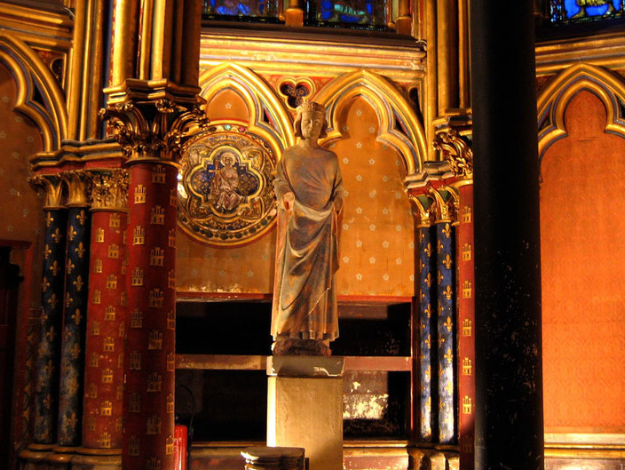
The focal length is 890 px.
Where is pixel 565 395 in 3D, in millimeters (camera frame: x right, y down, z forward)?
(2494, 1582, 8649)

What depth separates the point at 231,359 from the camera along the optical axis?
9111mm

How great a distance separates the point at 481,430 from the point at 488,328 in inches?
22.8

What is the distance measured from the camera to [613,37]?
8919mm

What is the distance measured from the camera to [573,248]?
29.0ft

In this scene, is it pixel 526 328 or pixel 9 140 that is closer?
pixel 526 328

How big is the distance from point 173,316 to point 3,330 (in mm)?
2378

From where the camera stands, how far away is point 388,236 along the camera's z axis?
9547 millimetres

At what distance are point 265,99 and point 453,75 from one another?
2.16m

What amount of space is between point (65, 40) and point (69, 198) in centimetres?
163

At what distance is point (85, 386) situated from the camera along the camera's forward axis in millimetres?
8377

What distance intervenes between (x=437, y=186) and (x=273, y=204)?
1.73m

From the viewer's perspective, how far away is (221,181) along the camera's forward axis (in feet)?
31.0

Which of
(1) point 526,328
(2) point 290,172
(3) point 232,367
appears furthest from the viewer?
(3) point 232,367

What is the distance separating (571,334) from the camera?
8.73 meters

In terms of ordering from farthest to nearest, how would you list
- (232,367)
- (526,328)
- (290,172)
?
(232,367), (290,172), (526,328)

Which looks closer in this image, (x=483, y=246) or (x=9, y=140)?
(x=483, y=246)

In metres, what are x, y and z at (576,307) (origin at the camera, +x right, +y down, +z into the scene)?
(2.63, 0.73, 8.76)

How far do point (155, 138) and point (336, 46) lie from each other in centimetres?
312

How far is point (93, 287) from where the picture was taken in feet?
27.8

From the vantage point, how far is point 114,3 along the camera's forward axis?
7715 mm

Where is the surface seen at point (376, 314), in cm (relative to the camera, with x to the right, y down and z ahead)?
(73, 89, 999)

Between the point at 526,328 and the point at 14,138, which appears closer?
the point at 526,328
